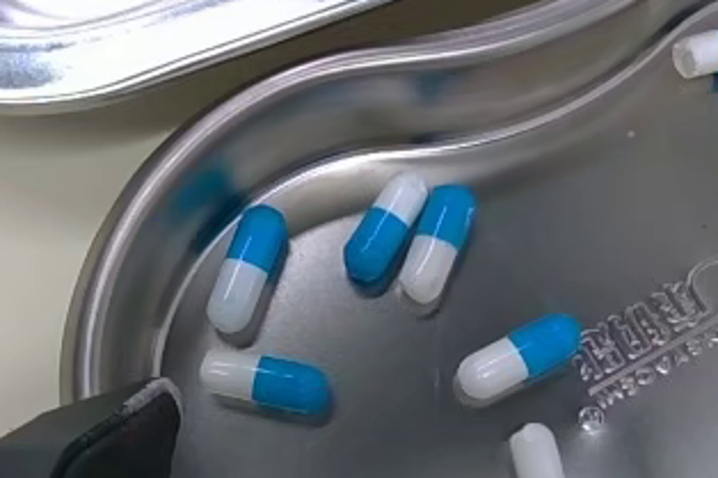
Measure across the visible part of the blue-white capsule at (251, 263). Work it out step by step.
Actual size ≈ 2.1 cm
Opposite edges: (224, 332), (273, 208)
Size in pixels = √((273 - 224)² + (332 - 208)²) = 133 px
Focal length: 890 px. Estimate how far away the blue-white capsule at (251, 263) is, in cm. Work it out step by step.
Distance from the camera = focal length · actual size / size in pixels = 890 · 2.1 / 133 = 14.1 cm
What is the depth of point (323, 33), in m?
0.146
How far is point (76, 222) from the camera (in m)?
0.148
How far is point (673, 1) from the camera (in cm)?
14.6
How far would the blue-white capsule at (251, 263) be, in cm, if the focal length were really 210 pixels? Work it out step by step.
Distance from the camera = focal length · actual size / size in pixels = 210 · 2.1 / 133 = 3.3 cm
